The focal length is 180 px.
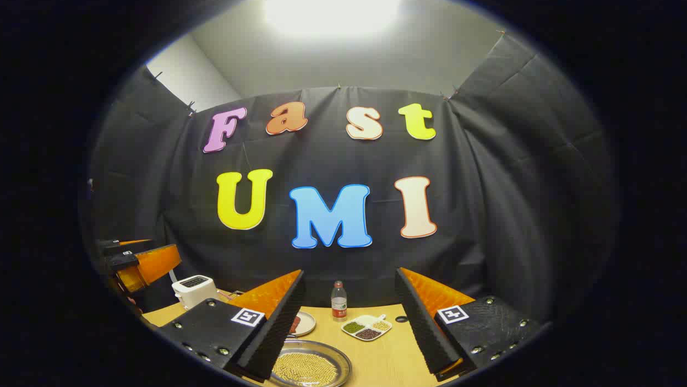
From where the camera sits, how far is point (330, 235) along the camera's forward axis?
2.427ft

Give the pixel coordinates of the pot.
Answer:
[308,372]

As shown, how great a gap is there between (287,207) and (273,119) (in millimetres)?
589

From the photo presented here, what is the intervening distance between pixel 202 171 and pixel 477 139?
156.2 centimetres

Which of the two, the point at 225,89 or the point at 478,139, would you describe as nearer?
the point at 478,139

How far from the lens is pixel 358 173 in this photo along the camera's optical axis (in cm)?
79.6

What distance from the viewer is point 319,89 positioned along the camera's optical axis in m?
0.957

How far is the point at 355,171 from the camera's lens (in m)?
0.800

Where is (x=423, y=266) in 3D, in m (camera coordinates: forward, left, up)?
(0.671, -0.356, -0.369)

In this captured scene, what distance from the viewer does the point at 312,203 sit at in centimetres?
77.3

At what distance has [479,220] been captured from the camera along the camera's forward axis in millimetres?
651

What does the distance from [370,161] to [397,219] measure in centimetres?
32.7

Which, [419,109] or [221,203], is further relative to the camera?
[419,109]

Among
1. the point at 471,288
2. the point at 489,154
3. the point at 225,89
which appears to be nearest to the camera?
the point at 471,288

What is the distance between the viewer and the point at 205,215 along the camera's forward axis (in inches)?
27.97

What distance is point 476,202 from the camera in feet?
2.217

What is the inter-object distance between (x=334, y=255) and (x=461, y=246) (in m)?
0.592

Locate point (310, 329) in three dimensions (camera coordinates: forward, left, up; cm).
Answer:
(45.1, 12.4, -56.1)
